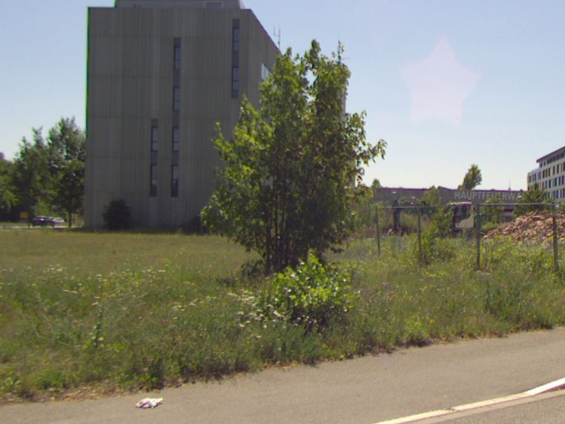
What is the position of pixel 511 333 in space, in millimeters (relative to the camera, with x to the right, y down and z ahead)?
(3146, 1599, 9957)

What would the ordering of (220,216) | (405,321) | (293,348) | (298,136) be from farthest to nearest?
1. (298,136)
2. (220,216)
3. (405,321)
4. (293,348)

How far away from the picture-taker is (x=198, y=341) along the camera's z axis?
8042 millimetres

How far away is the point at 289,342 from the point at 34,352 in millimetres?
2559

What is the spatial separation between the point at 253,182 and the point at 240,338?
937 cm

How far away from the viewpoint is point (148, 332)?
26.7 feet

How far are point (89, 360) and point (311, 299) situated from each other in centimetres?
269

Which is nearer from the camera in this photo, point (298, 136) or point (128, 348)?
point (128, 348)

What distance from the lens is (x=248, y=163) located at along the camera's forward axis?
1666 cm

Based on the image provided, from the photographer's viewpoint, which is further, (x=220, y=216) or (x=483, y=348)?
(x=220, y=216)

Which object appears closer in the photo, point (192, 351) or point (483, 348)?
point (192, 351)

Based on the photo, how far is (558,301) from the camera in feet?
38.1

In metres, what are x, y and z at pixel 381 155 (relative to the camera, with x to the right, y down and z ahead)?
(2.18, -1.20, 16.19)

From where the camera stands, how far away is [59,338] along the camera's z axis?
8437 mm

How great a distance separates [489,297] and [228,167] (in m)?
8.17

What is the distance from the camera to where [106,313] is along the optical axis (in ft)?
28.5

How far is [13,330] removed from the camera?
336 inches

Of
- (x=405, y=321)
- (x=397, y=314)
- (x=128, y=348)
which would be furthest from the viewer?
(x=397, y=314)

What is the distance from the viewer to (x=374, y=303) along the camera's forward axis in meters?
10.1

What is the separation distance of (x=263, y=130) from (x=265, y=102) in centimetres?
147

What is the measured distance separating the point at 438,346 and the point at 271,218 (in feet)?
27.0

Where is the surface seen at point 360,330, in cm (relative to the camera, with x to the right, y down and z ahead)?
(94, 135, 877)

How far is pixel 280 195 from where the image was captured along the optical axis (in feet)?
54.9
